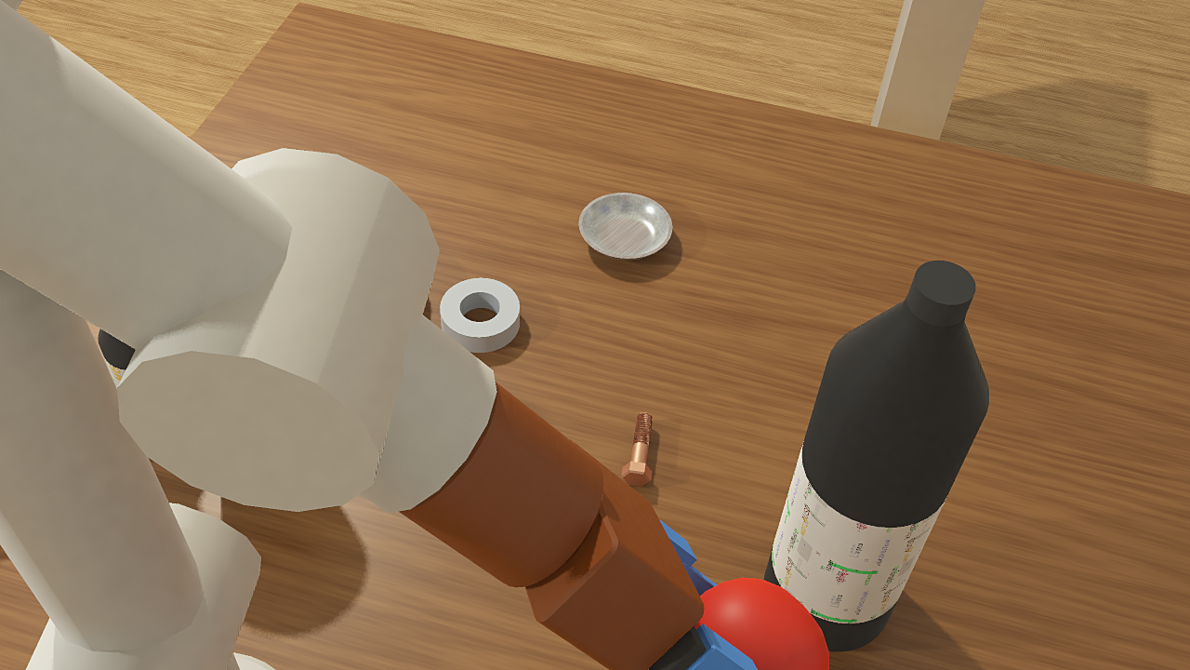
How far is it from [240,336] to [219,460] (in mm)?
61

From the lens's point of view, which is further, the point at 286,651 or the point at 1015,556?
the point at 1015,556

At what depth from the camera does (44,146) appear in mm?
345

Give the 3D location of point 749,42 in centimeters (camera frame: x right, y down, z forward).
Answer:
(33.8, -63.9, 265.6)

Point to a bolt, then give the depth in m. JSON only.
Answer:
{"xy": [640, 453], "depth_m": 0.885}

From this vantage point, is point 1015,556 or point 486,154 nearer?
point 1015,556

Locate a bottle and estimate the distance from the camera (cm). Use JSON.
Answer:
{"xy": [880, 457], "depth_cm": 64.2}

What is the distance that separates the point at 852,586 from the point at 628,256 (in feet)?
1.22

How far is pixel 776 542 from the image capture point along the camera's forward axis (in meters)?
0.79

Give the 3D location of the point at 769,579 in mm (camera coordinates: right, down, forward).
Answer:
(117, 163, 813)

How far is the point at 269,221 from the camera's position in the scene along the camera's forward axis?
39.8 centimetres

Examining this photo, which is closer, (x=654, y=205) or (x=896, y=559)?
(x=896, y=559)

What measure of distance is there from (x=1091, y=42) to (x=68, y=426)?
2698 mm

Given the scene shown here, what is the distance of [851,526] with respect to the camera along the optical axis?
0.69 metres

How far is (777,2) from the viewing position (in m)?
2.76

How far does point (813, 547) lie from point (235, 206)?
455 millimetres

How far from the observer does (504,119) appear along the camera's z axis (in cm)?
114.6

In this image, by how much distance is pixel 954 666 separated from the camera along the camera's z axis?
31.58 inches

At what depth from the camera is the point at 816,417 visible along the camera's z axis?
0.68 m
